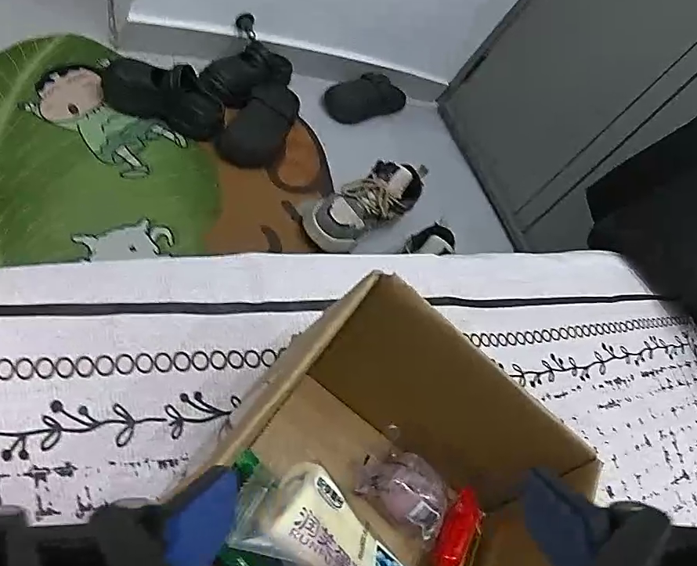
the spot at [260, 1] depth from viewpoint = 112.9 cm.
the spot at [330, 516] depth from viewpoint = 22.1 cm.
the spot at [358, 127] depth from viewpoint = 132.2 cm.
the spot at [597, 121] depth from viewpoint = 117.2 cm.
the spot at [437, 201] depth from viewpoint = 129.7 cm.
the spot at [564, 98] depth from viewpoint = 124.2 cm.
